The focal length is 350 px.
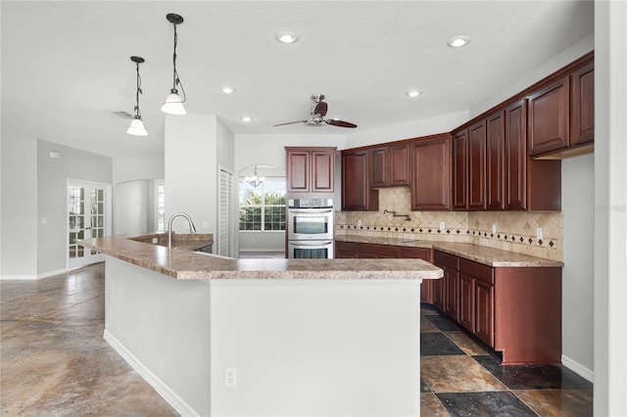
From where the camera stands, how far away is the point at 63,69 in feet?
10.7

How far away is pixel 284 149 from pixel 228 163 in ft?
3.07

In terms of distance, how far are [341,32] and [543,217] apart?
7.83ft

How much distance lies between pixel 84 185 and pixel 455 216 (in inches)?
295

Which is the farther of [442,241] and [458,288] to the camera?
[442,241]

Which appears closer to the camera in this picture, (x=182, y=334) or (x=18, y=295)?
(x=182, y=334)

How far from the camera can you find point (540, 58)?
3029 mm

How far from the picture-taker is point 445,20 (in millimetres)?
2428

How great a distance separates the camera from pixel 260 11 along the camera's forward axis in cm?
233

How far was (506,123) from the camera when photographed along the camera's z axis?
3266mm

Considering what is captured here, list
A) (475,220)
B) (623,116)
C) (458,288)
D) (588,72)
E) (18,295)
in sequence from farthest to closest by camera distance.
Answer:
(18,295) > (475,220) > (458,288) > (588,72) > (623,116)

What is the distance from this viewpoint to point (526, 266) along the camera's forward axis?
9.66 ft

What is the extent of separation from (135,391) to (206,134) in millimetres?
3318

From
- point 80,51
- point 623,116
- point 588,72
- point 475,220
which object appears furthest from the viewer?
point 475,220

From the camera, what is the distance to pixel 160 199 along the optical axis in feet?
32.5

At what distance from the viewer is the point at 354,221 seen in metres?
5.99

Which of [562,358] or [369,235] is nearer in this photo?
[562,358]

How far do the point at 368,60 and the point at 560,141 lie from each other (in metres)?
1.63

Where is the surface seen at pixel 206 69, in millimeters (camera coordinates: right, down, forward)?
(-994, -1294, 3270)

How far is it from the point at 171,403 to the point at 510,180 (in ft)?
10.7

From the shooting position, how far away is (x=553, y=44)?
9.11ft

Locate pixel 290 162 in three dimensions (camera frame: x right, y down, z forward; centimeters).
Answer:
(-36, -71, 550)

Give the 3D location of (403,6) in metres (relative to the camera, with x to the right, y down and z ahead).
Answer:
(0.58, -1.31, 2.28)
